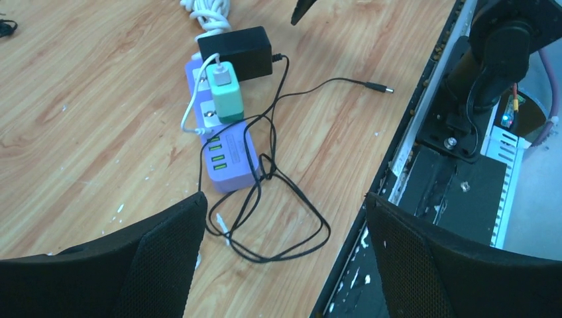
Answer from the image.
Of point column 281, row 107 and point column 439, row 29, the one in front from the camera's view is point column 281, row 107.
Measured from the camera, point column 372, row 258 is 27.8 cm away.
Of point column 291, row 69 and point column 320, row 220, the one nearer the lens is point column 320, row 220.
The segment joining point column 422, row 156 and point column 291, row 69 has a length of 19.4 cm.
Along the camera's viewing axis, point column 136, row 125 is 32.8 cm out.
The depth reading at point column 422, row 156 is 32.8 cm.
